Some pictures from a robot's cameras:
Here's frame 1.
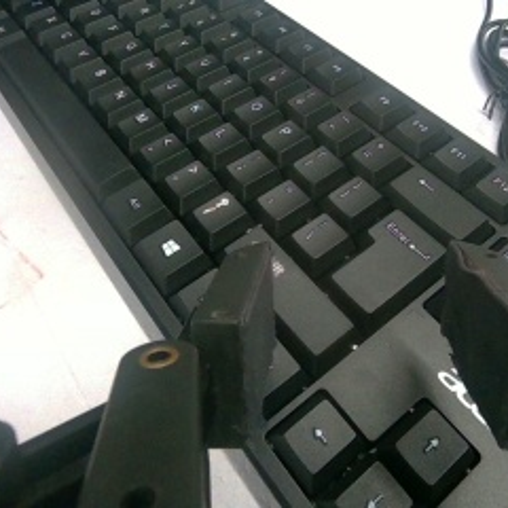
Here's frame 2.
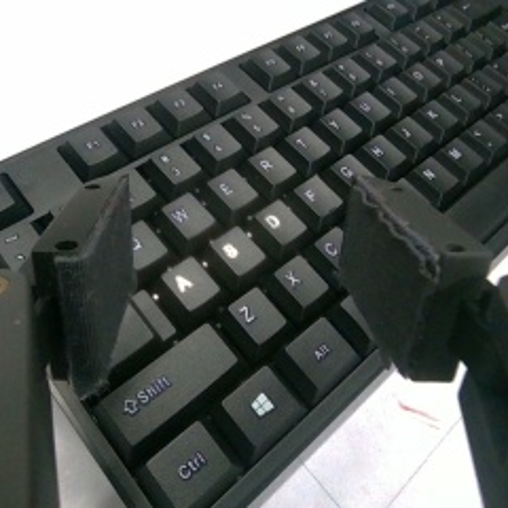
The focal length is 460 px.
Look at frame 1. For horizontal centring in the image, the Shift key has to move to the left.
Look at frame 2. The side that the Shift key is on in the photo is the left.
